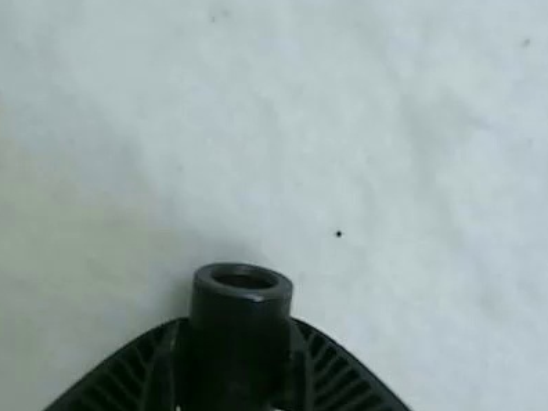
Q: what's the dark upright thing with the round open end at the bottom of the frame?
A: It's a black hollow cylinder, which looks like part of the gripper itself.
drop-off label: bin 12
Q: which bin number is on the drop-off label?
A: The label says bin 12.
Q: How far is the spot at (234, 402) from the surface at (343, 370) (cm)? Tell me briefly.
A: About 2.1 cm apart.
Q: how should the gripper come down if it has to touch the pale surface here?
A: Lower it slowly and press lightly, since the surface looks soft and could crease or mark.
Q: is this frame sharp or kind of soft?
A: It's fairly soft and low-res, with little fine detail in the pale background.
